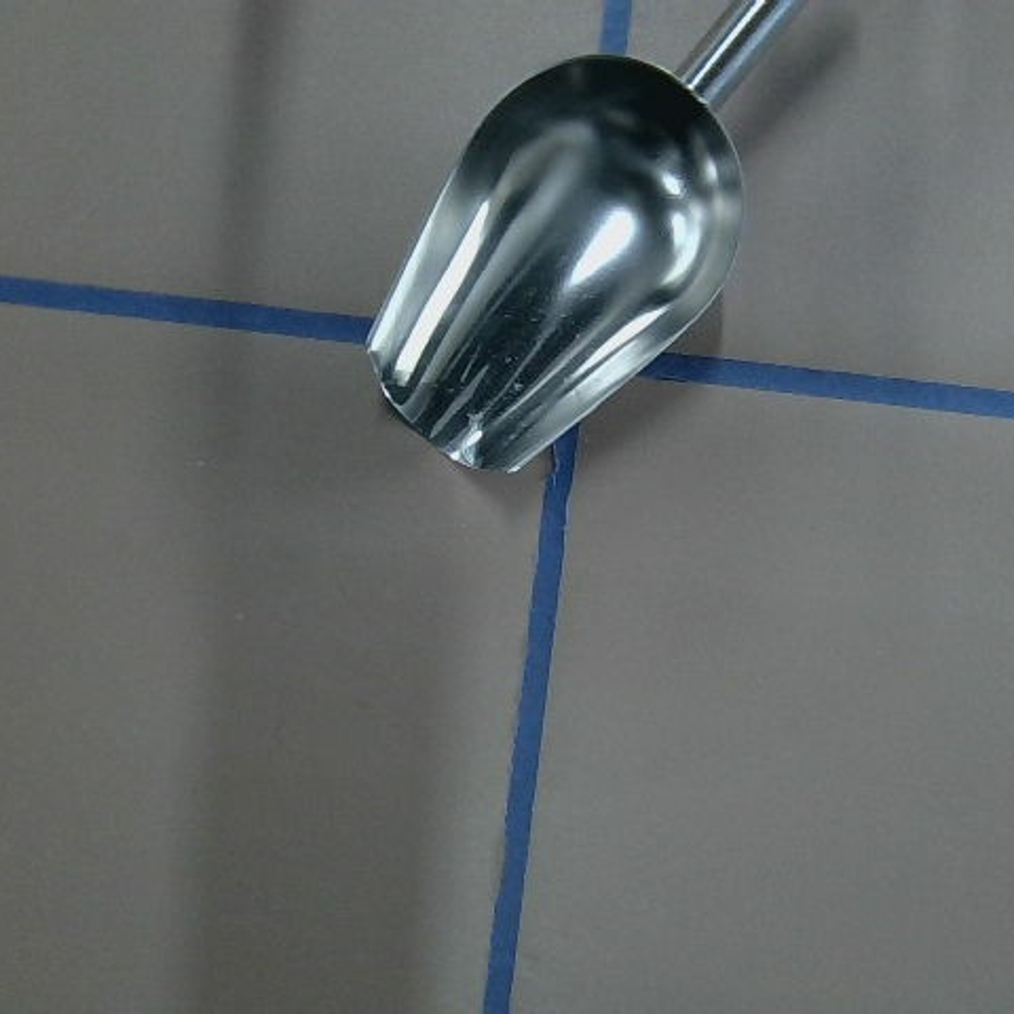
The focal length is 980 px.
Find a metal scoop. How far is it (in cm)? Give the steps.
Position in the image: (577, 241)
Opposite edges: (467, 147), (722, 278)
Apparent size = √((722 - 467)² + (278 - 147)²) = 287 px
Actual size ≈ 9.5 cm
Depth = focal length × actual size / apparent size = 980 × 9.5 / 287 = 32.4 cm
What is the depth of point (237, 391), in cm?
36.1
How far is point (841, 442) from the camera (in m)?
0.360
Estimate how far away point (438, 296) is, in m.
0.337
